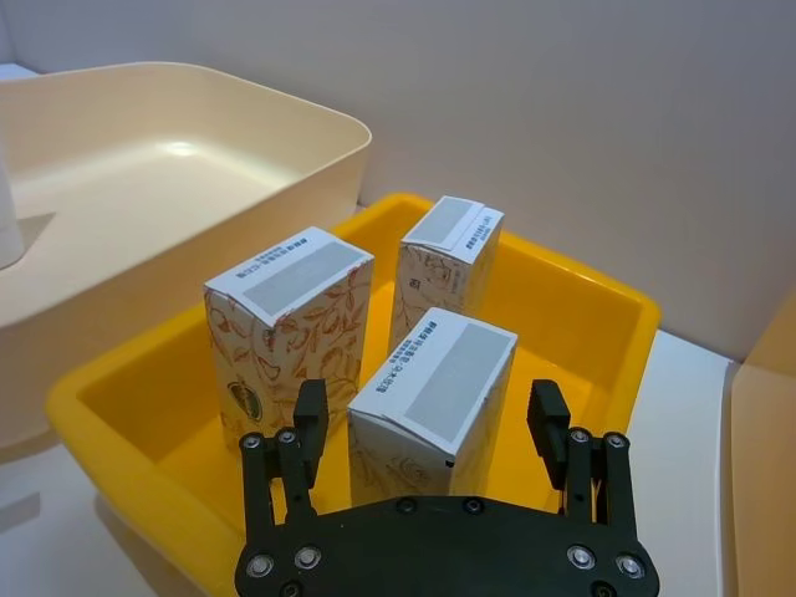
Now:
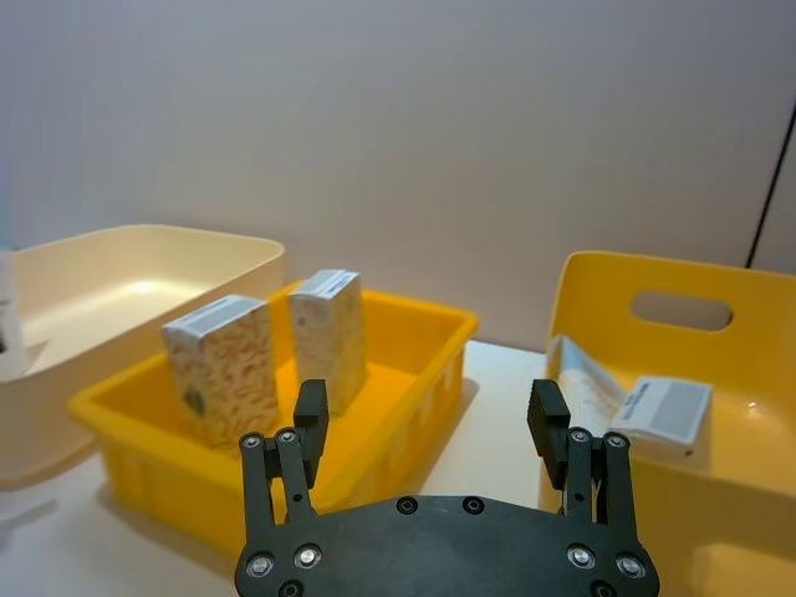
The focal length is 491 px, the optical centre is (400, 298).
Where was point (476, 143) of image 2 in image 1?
[718, 21]
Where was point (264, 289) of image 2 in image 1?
[342, 190]
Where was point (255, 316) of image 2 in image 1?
[353, 280]
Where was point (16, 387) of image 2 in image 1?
out of view
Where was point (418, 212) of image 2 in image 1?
[580, 116]
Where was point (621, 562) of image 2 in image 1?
on the gripper
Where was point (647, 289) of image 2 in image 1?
out of view
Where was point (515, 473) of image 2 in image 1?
[683, 556]
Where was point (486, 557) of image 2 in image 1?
on the gripper
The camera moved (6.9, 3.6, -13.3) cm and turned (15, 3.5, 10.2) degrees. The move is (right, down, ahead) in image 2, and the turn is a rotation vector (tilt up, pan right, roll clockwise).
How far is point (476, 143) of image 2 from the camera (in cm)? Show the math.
Match in image 1: (718, 21)
Lens distortion: small
Without the rotation = (718, 21) rotated by (-15, -3.5, -10.2) degrees = (610, 136)
Parallax in x = 610 − 476 = 134 px
Pixels from centre = 610 − 400 = 210 px
Depth = (focal length × move right − pixels from centre × move ahead) / parallax = (491 × 6.9 − 210 × (-13.3)) / 134 = (3387.9 − (-2793)) / 134 = 6180.9 / 134 = 46.1 cm
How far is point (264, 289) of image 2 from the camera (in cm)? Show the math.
Match in image 1: (342, 190)
Lens distortion: small
Without the rotation = (342, 190) rotated by (-15, -3.5, -10.2) degrees = (306, 334)
Parallax in y = 334 − 289 = 45 px
Pixels from centre = 334 − 298 = 36 px
Depth = (focal length × move down − pixels from centre × move ahead) / parallax = (491 × 3.6 − 36 × (-13.3)) / 45 = (1767.6 − (-478.8)) / 45 = 2246.4 / 45 = 49.9 cm
